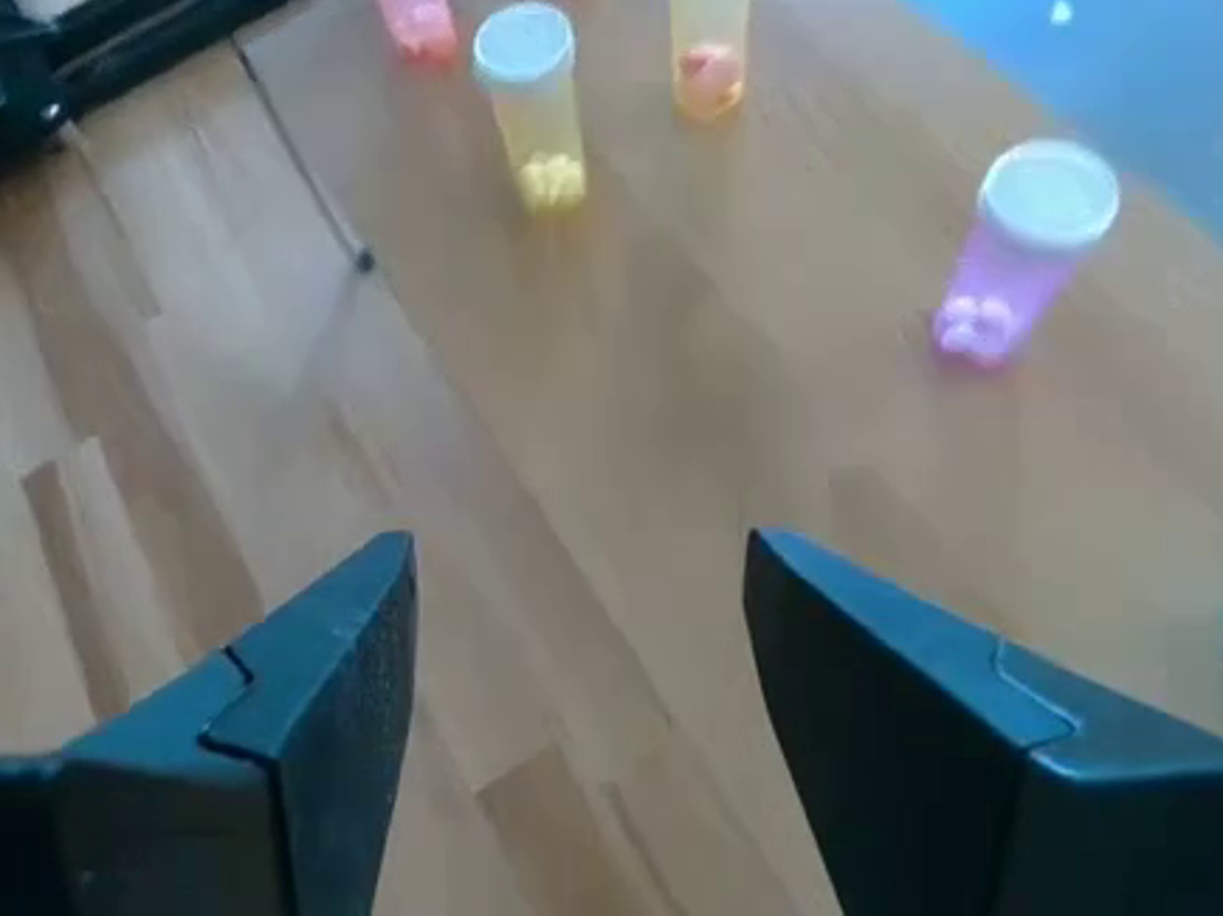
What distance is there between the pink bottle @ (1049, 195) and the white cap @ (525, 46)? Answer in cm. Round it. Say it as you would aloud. Thirteen centimetres.
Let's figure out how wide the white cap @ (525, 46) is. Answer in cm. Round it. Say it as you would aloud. Three centimetres.
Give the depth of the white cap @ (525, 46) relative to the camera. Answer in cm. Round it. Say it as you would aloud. Twenty-four centimetres.
